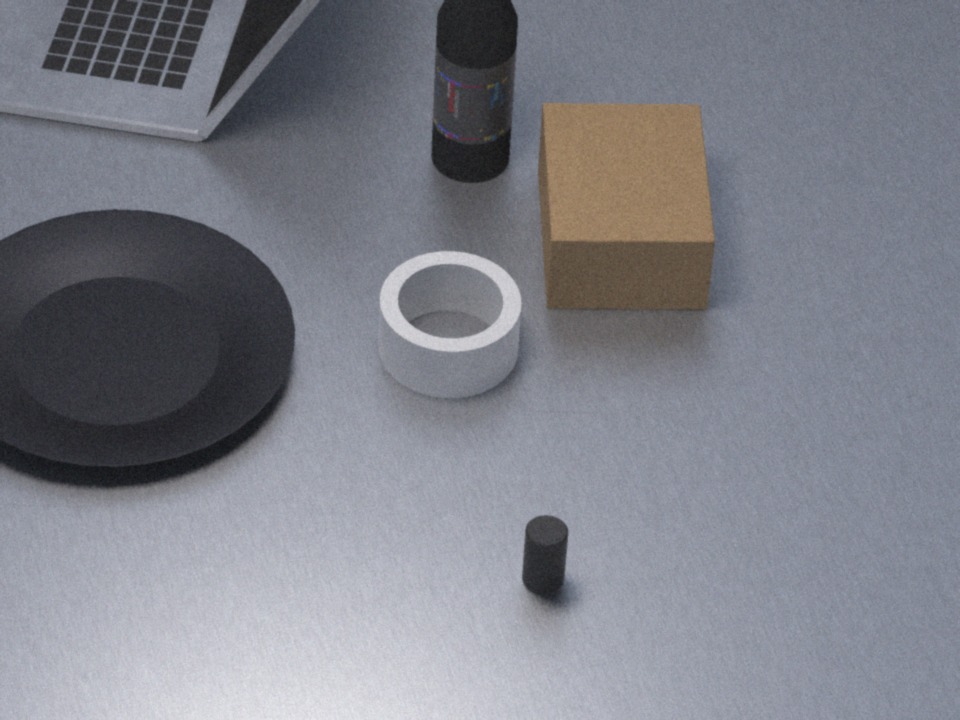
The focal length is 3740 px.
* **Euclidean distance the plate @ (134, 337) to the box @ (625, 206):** 37 centimetres
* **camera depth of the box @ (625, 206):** 273 centimetres
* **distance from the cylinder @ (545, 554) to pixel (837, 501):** 23 centimetres
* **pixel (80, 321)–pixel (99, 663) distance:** 32 centimetres
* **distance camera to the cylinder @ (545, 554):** 253 centimetres
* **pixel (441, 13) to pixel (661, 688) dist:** 56 centimetres
